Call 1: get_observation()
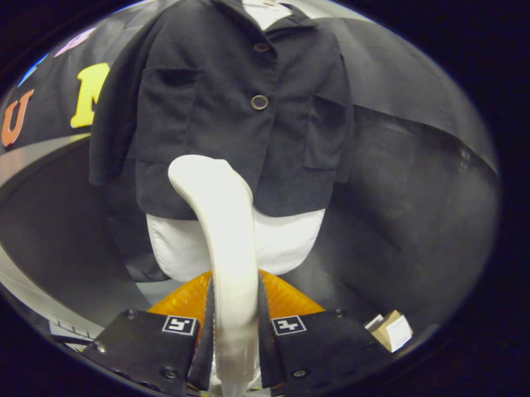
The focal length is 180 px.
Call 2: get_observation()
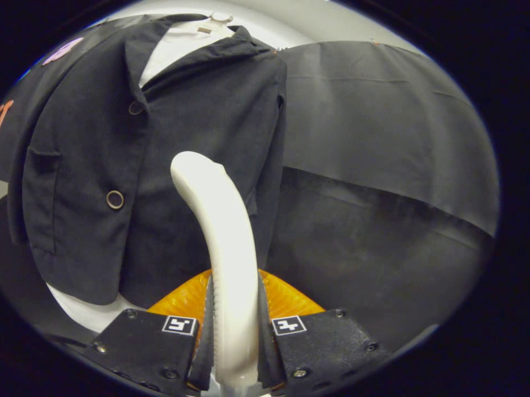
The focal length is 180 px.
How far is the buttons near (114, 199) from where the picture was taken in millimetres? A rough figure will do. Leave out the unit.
135
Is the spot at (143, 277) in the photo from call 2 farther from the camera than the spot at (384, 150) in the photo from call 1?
No.
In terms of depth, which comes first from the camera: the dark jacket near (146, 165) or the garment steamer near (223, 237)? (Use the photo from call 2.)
garment steamer
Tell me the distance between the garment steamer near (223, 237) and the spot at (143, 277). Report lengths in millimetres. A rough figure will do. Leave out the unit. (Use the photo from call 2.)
166
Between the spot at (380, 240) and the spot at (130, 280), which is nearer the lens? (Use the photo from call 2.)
spot at (130, 280)
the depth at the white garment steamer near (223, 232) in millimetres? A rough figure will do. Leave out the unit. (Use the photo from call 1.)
110
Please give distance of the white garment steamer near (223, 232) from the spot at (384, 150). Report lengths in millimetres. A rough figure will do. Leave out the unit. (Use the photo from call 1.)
485
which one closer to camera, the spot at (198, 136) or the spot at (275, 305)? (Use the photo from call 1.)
spot at (275, 305)
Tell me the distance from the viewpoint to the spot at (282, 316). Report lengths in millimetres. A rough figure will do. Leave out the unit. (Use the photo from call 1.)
75
